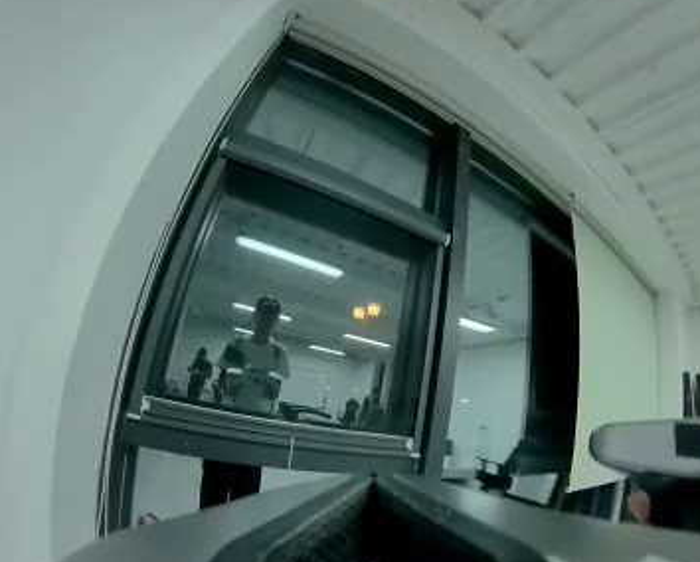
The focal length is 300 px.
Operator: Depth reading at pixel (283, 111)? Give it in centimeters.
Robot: 115 cm.
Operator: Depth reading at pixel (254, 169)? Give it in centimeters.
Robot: 84 cm.
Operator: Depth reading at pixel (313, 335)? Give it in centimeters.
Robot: 85 cm.
